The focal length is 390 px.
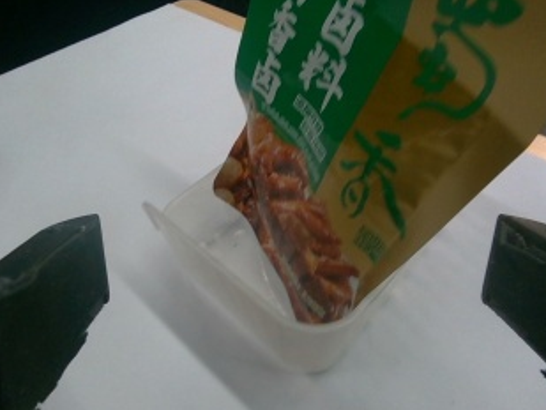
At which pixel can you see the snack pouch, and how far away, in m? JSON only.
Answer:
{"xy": [382, 126], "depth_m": 0.143}

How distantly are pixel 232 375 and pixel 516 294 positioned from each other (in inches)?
7.55

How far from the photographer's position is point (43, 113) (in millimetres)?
413

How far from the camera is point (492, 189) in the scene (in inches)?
12.74

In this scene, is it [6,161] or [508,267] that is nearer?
[508,267]

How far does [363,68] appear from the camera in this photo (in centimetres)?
14.6

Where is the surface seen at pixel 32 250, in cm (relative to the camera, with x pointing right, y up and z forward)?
(-4.4, -0.8, 6.8)

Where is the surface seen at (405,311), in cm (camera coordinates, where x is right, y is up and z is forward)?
(8.7, -7.1, 25.6)

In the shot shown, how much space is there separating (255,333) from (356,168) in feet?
0.444

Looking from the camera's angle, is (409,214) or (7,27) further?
(7,27)

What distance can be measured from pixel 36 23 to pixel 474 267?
1.170 metres

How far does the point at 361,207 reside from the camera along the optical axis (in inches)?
6.41

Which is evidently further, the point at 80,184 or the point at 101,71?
the point at 101,71

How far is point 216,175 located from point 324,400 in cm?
16.0

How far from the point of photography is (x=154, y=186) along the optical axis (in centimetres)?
33.9

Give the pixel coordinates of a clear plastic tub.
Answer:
[276,318]

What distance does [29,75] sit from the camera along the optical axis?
1.538ft

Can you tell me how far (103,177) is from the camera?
34.8cm

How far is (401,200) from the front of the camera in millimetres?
143
